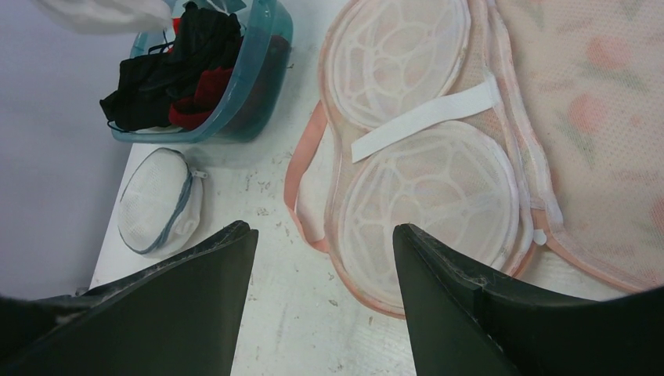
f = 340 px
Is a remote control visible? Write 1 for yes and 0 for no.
0
Locate the white strap with one point.
427,117
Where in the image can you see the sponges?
I can't tell, because I don't see any sponges.
Pixel 250,43 or pixel 155,316, which one's closer? Answer in a sentence.
Of pixel 155,316 and pixel 250,43, the camera is closer to pixel 155,316.
Tell me the distance between pixel 520,86 and pixel 297,41. Answer in a sentence.
The distance from pixel 520,86 to pixel 297,41 is 29.2 centimeters.
